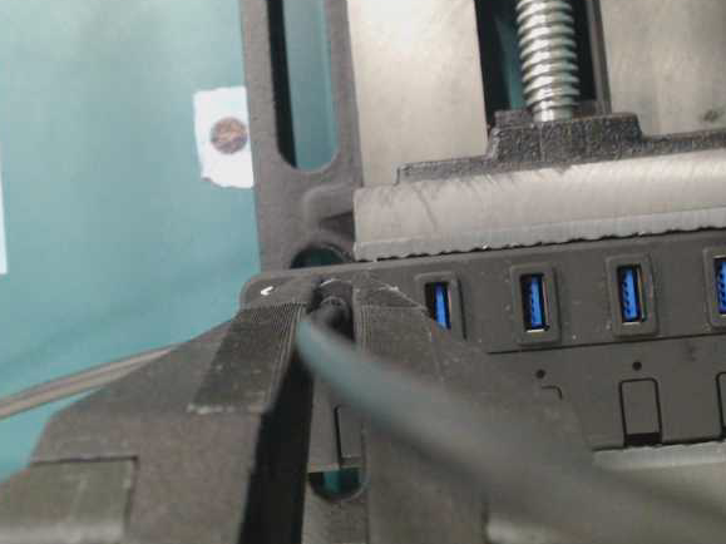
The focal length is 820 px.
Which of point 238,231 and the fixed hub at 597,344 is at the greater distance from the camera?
point 238,231
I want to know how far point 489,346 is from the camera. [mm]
178
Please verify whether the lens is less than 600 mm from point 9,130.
Yes
